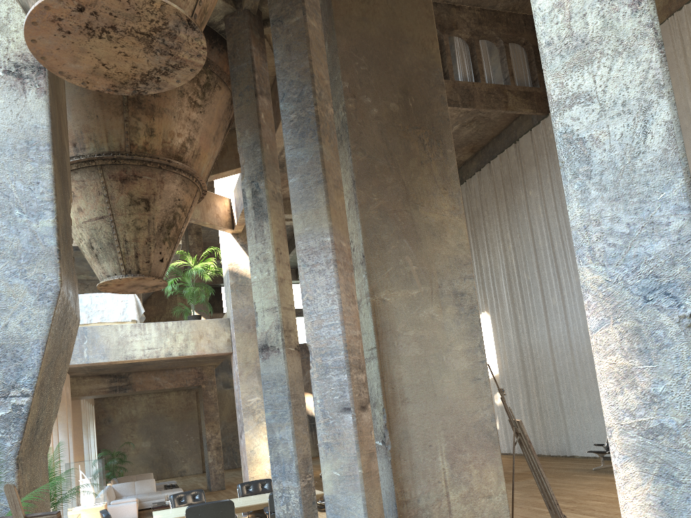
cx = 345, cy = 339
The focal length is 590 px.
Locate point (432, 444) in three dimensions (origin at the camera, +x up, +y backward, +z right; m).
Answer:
(-0.92, -5.19, 0.76)

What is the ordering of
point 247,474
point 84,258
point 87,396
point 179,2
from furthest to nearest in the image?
point 87,396
point 84,258
point 247,474
point 179,2

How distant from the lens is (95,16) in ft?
8.68

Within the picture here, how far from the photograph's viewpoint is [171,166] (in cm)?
689

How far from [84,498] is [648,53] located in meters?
45.9

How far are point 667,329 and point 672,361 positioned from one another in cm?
9

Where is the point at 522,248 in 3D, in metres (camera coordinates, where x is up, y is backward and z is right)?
(2.51, -16.43, 4.91)

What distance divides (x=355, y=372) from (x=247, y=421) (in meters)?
7.56

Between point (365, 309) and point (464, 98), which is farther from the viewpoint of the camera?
point (464, 98)

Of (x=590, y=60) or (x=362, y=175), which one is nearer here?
(x=590, y=60)

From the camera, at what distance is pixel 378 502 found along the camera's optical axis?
4317 mm

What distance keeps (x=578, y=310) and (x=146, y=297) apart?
1904 centimetres

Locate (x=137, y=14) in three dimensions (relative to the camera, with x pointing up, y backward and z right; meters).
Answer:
(1.46, -2.66, -0.94)

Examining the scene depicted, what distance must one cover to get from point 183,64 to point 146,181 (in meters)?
3.98

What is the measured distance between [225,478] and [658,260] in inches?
872

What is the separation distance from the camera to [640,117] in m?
1.69

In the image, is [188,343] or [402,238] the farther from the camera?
[188,343]

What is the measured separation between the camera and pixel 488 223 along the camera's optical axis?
17832 mm

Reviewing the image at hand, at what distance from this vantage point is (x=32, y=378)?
407 cm

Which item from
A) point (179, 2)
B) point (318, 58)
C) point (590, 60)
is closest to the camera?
point (590, 60)

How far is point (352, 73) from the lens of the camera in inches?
218

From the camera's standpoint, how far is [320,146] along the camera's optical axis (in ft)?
14.6

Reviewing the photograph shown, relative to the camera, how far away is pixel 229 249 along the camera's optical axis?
11.9 metres
